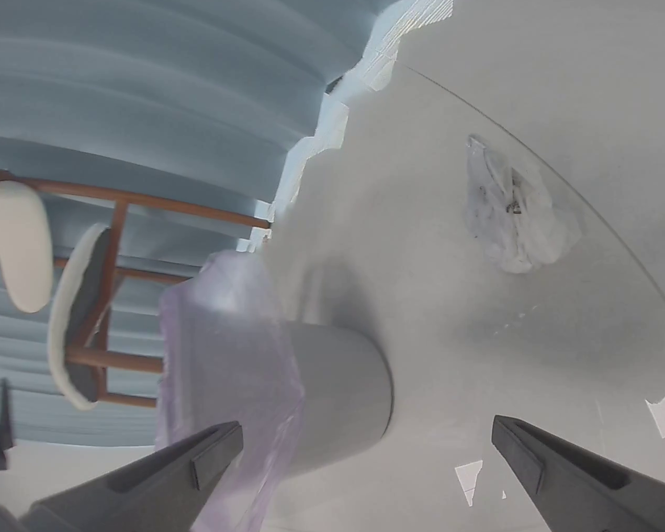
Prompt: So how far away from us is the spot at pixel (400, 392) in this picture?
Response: 30.0 cm

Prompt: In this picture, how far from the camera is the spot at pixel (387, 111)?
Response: 43.0 cm

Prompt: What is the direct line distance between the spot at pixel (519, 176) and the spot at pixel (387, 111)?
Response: 34.3 cm

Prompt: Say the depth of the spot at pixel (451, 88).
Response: 32.2 cm

